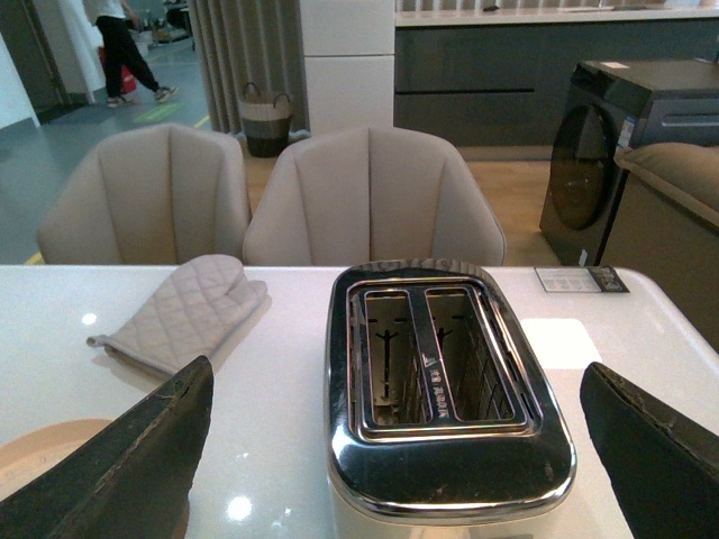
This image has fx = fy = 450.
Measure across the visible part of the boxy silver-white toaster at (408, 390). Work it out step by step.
True size ≈ 15.1 cm
Edge pixels: (327, 395), (548, 384)
Apparent size = √((548 - 327)² + (395 - 384)²) = 221 px
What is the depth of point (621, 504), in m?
0.088
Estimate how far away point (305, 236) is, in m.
0.898
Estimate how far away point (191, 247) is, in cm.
98.8
